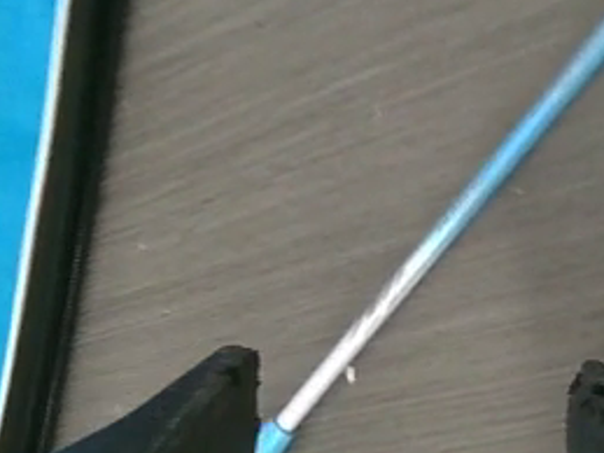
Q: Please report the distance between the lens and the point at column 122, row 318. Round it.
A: Around 0.35 m.
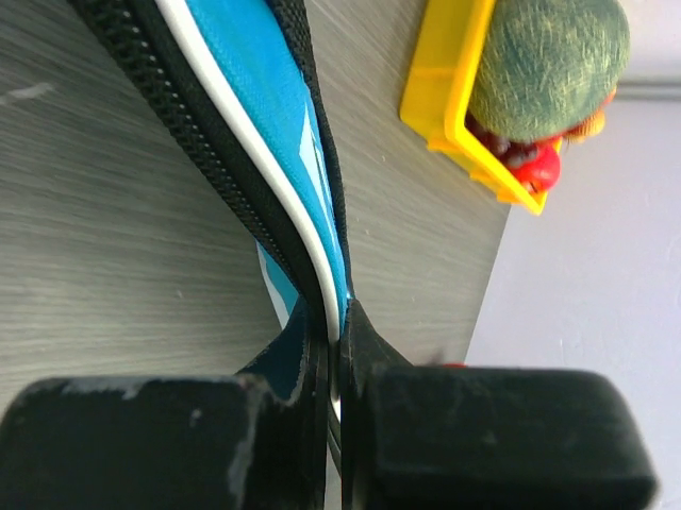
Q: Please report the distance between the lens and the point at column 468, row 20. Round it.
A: Around 0.31 m.
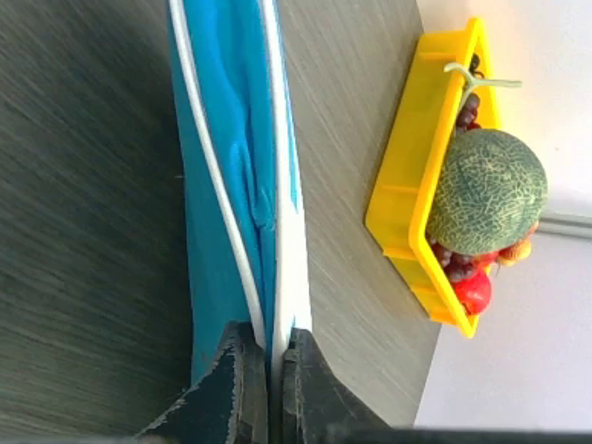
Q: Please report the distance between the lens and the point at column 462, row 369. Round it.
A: Around 0.91 m.
